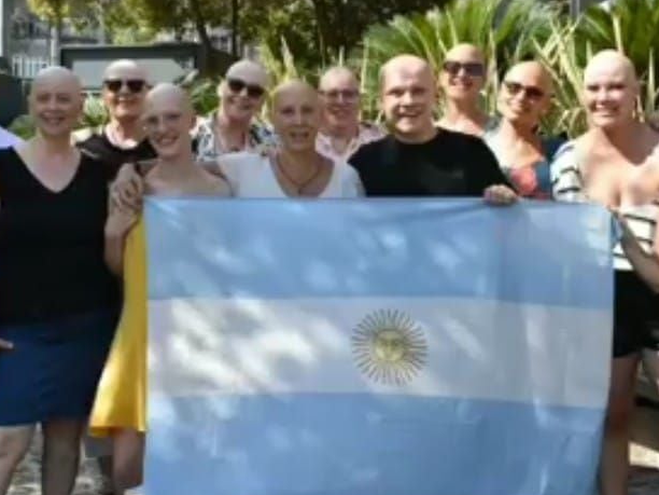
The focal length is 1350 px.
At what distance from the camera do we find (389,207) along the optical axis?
15.8ft

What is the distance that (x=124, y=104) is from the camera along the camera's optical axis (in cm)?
552

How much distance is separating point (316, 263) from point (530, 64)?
1230 mm

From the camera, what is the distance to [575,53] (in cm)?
1144

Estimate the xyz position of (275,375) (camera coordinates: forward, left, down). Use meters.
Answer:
(4.83, 0.19, 0.46)

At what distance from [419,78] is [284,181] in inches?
24.2

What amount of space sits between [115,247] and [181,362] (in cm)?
47

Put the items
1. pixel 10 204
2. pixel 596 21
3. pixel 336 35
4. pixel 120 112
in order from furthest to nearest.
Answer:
pixel 336 35 > pixel 596 21 > pixel 120 112 > pixel 10 204

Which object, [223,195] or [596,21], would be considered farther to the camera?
[596,21]

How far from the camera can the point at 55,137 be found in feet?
15.6

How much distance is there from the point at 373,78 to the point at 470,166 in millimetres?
8188

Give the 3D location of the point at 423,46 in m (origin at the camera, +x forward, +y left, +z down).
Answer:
(12.52, -0.87, -1.85)

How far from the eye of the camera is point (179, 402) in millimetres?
4796

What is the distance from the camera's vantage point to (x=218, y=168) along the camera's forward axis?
16.5ft

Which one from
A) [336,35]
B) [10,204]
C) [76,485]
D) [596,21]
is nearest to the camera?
[10,204]

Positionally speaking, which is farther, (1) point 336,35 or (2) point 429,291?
(1) point 336,35

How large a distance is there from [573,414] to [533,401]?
0.49 feet

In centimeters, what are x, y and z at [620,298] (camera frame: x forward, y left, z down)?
(507, -108, 19)

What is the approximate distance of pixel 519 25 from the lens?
12.7 m

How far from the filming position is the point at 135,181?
475 centimetres

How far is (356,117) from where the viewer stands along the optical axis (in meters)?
5.96

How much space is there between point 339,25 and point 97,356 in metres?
22.8

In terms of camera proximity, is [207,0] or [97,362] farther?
[207,0]
